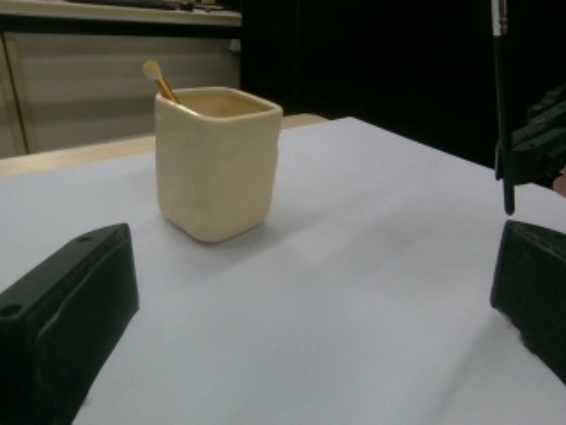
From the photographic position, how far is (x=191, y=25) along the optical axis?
1188mm

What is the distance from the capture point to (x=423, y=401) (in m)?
0.222

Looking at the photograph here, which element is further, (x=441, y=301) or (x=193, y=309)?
(x=441, y=301)

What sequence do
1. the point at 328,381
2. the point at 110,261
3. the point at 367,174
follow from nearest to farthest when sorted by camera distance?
1. the point at 110,261
2. the point at 328,381
3. the point at 367,174

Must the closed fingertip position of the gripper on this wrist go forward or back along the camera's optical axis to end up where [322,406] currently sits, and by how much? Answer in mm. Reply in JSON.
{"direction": "forward", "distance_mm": 97}

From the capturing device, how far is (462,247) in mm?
377

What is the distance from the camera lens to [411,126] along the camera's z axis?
4.104 ft

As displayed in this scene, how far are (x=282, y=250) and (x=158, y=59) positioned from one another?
1.488 meters

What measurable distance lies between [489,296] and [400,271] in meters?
0.072

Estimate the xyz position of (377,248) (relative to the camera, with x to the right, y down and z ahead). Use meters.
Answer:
(0.087, 0.033, 0.355)

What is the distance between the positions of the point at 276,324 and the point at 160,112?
7.09 inches

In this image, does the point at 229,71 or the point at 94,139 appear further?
the point at 229,71

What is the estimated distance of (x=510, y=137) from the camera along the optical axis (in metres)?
0.212

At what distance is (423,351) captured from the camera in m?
0.255

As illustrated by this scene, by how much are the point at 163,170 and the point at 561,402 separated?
0.317 m

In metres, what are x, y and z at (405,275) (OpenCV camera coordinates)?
(0.104, 0.053, 0.326)

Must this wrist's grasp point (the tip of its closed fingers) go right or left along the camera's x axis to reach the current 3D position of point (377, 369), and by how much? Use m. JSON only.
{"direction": "right", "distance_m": 0.051}

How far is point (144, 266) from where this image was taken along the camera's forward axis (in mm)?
289

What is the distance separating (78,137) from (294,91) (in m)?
0.874

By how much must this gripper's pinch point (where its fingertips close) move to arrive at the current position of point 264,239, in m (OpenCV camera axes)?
(-0.024, 0.017, 0.228)

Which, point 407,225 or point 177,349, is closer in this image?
point 177,349

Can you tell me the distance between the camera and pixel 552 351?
2.83 inches

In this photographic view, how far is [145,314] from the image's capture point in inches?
9.84

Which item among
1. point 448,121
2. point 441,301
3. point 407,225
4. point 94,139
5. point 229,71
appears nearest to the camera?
point 441,301

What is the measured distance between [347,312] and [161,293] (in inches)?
5.24

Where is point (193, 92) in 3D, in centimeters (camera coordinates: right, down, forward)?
(-7.7, -10.3, 32.9)

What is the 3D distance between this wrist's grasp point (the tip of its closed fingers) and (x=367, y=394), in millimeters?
151
